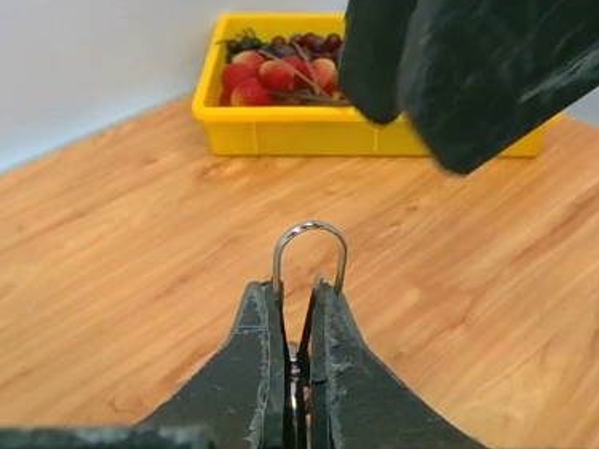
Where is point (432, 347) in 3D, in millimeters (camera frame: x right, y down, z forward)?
(102, 94, 528)

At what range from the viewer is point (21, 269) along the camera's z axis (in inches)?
23.78

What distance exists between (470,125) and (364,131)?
0.63 m

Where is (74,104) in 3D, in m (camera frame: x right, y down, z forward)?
(-0.253, -0.135, 0.776)

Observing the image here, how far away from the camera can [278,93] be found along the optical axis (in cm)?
72.8

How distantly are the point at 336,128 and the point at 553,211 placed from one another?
8.90 inches

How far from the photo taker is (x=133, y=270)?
59.9 cm

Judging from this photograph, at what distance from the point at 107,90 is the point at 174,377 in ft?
1.36

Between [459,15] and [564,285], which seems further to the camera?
[564,285]

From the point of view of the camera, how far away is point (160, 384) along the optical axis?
1.659 ft

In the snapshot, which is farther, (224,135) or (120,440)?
(224,135)

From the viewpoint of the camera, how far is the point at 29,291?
1.911 ft

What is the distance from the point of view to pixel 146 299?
1.880ft

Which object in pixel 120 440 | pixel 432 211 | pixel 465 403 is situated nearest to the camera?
pixel 120 440

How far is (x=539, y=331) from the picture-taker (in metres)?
0.54

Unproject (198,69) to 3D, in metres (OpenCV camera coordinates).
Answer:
(-0.127, -0.197, 0.876)

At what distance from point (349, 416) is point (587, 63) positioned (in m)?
0.05

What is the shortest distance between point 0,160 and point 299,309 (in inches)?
27.43

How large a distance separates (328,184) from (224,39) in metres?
0.27

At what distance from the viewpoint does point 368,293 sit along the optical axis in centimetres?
57.3

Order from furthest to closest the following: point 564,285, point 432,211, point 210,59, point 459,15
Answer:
1. point 210,59
2. point 432,211
3. point 564,285
4. point 459,15

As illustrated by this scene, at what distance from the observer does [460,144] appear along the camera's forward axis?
0.08m

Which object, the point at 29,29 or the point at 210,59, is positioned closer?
the point at 29,29
